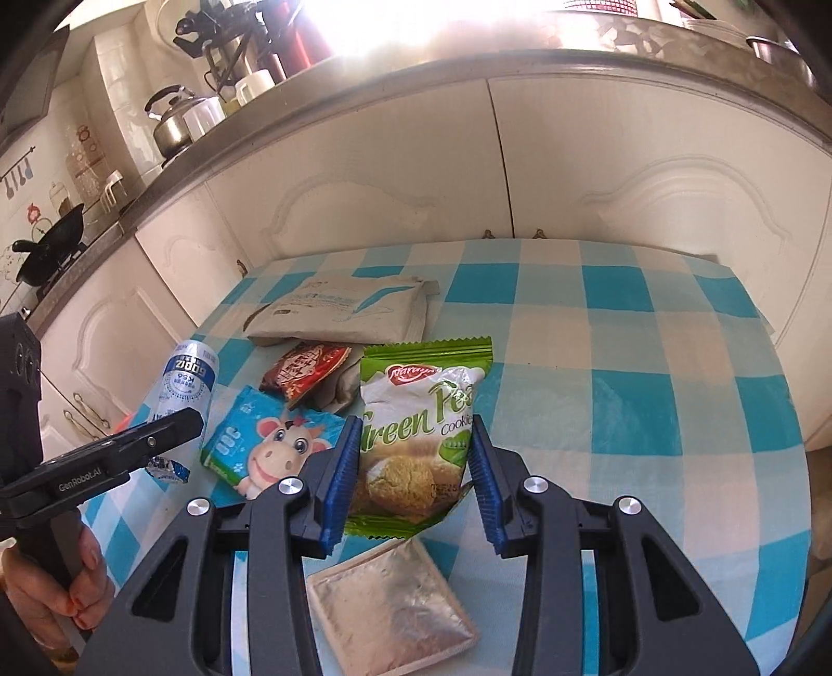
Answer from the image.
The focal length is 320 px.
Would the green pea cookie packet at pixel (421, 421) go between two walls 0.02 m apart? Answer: no
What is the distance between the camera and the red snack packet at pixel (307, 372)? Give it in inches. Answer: 7.6 in from the camera.
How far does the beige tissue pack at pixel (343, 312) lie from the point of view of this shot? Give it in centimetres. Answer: Its depth is about 22.5 cm.
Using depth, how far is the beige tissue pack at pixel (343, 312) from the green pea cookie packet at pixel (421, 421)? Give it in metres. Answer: It's about 0.139 m.
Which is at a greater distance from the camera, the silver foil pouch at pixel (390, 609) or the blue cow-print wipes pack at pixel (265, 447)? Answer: Looks like the blue cow-print wipes pack.
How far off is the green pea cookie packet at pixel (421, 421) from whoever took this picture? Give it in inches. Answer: The depth is 4.2 in.
